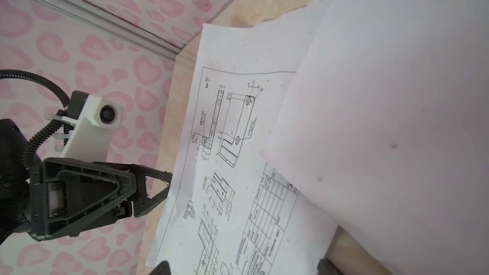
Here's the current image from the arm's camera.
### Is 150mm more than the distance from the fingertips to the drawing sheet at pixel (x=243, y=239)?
Yep

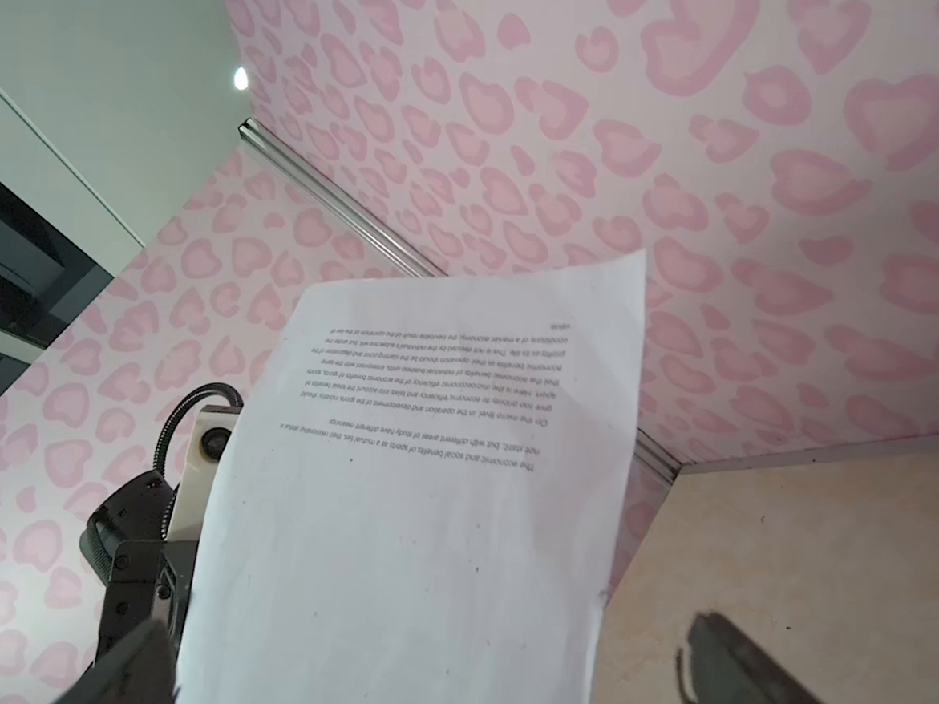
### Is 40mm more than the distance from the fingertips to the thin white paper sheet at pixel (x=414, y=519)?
Nope

